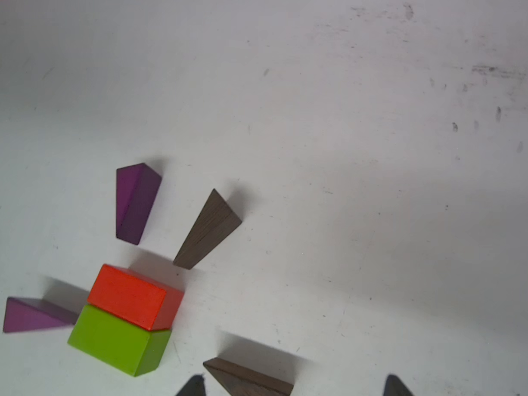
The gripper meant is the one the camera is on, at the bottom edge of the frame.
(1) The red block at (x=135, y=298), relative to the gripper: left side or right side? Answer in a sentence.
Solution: To line up with the red block at (x=135, y=298), the gripper must shift left.
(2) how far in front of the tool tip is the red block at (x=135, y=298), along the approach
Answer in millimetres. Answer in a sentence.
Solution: Along where the gripper points, the separation between its tips and the red block at (x=135, y=298) is 113 mm.
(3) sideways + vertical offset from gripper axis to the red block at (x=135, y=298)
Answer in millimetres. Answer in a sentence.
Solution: The sideways and vertical offset from the gripper's axis to the red block at (x=135, y=298) is 120 mm left and 57 mm down.
